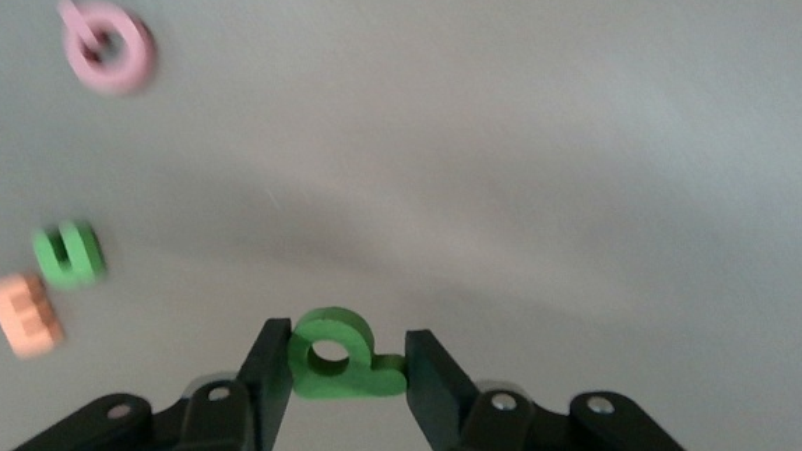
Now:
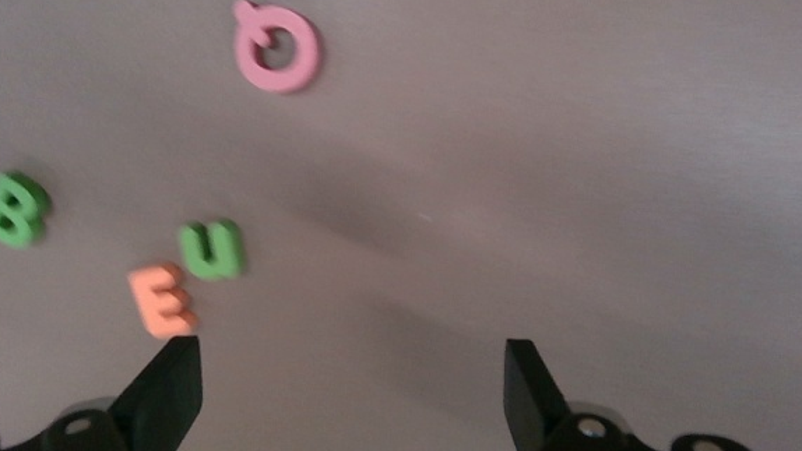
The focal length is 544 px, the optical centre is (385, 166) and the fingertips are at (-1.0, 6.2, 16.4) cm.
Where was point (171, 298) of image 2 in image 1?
[34, 308]
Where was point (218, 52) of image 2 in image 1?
[47, 52]
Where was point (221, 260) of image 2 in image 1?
[76, 264]
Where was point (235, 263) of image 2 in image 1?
[90, 267]
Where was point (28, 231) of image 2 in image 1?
out of view
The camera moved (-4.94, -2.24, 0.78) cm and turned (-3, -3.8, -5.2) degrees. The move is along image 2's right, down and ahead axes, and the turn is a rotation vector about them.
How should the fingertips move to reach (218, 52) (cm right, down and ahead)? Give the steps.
Same point in image 1: (47, 52)
Lens distortion: small
Corrected for the turn = (47, 52) rotated by (3, 3.8, 5.2) degrees = (103, -1)
Parallax in x = 103 - 218 = -115 px
Pixels from centre = 103 - 385 = -282 px
Depth = (focal length × move right - pixels from centre × move ahead) / parallax = (544 × (-4.94) - (-282) × 0.78) / (-115) = (-2687.36 - (-219.96)) / (-115) = -2467.4 / (-115) = 21.5 cm
Right of the camera = (x - centre x) × depth / focal length = (218 - 385) × 21.5 / 544 = -6.6 cm
Down from the camera = (y - centre y) × depth / focal length = (52 - 166) × 21.5 / 544 = -4.5 cm
From the fingertips = (right, down, depth) - fingertips = (-6.6, -4.5, 21.5) - (-1.0, 6.2, 16.4) = (-5.6, -10.7, 5.1) cm
Between the fingers? no
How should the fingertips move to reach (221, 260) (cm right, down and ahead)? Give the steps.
Same point in image 1: (76, 264)
Lens distortion: small
Corrected for the turn = (76, 264) rotated by (3, 3.8, 5.2) degrees = (118, 206)
Parallax in x = 118 - 221 = -103 px
Pixels from centre = 118 - 385 = -267 px
Depth = (focal length × move right - pixels from centre × move ahead) / parallax = (544 × (-4.94) - (-267) × 0.78) / (-103) = (-2687.36 - (-208.26)) / (-103) = -2479.1 / (-103) = 24.1 cm
Right of the camera = (x - centre x) × depth / focal length = (221 - 385) × 24.1 / 544 = -7.3 cm
Down from the camera = (y - centre y) × depth / focal length = (260 - 166) × 24.1 / 544 = 4.2 cm
From the fingertips = (right, down, depth) - fingertips = (-7.3, 4.2, 24.1) - (-1.0, 6.2, 16.4) = (-6.3, -2.0, 7.7) cm
Between the fingers? no
